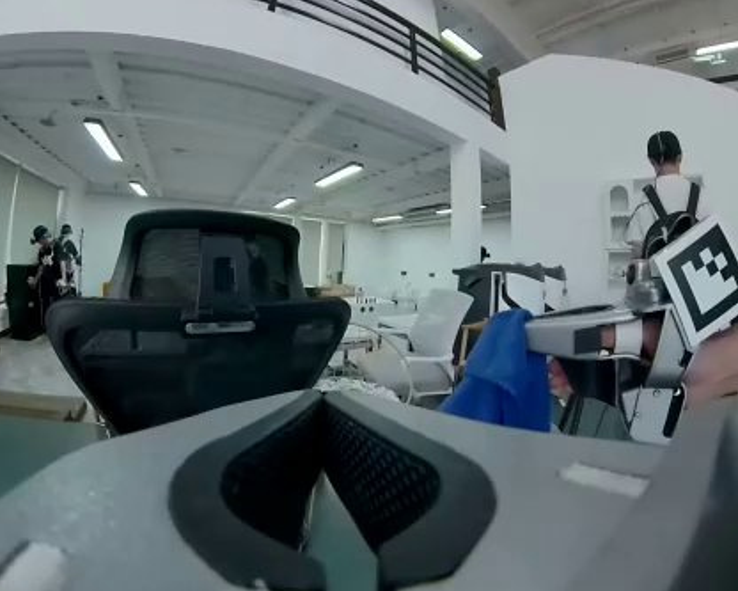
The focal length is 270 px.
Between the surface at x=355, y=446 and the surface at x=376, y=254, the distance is 5.5 metres.
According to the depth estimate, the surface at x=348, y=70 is 1.6 metres from the camera.
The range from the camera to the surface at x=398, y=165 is 3.8 metres.
